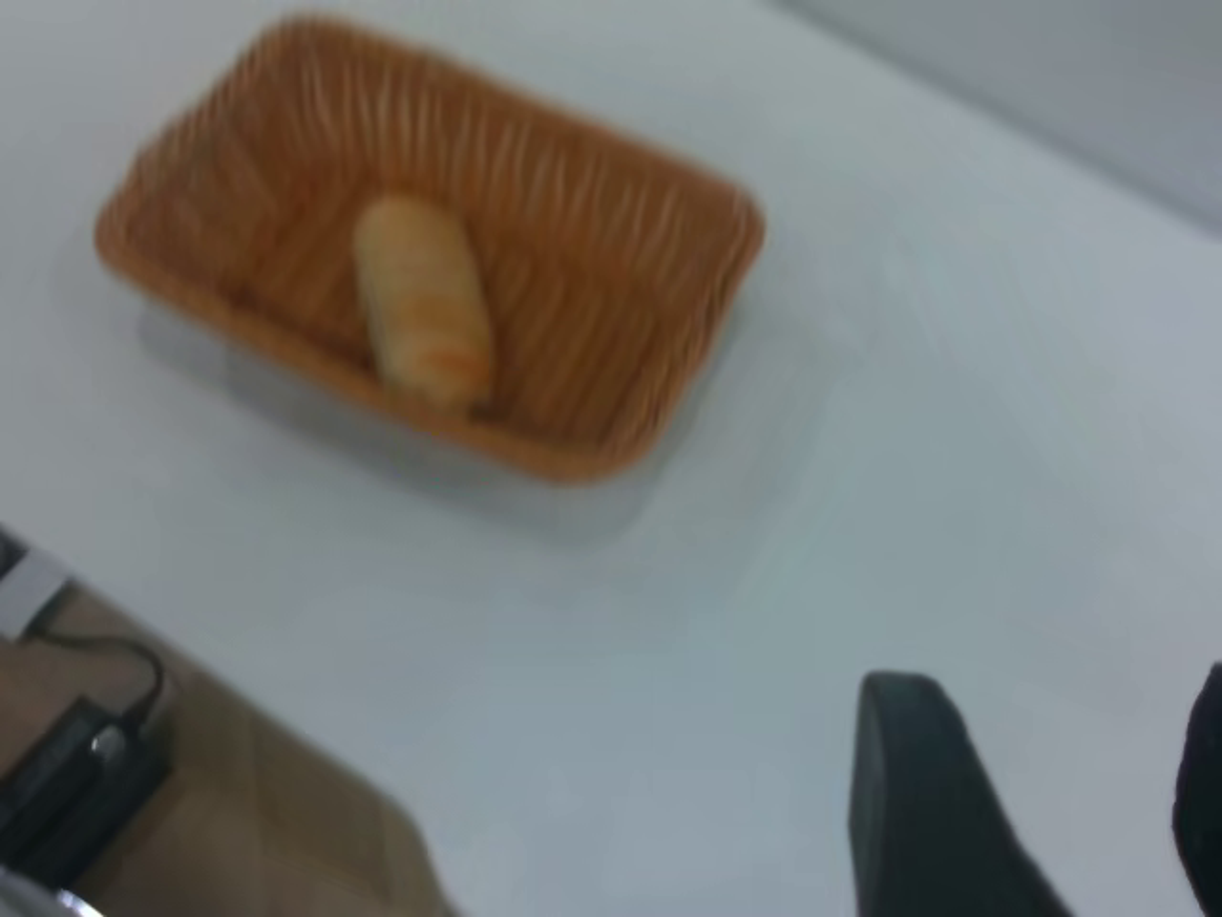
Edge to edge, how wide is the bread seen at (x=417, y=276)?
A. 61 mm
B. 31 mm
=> A.
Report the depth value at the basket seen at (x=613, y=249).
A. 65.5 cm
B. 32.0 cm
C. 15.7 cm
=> A.
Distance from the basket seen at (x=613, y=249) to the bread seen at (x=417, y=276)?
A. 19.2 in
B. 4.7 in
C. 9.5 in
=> B.
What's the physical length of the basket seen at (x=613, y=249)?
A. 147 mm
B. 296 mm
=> B.
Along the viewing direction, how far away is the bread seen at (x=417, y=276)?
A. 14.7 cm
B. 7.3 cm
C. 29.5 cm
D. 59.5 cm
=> D.
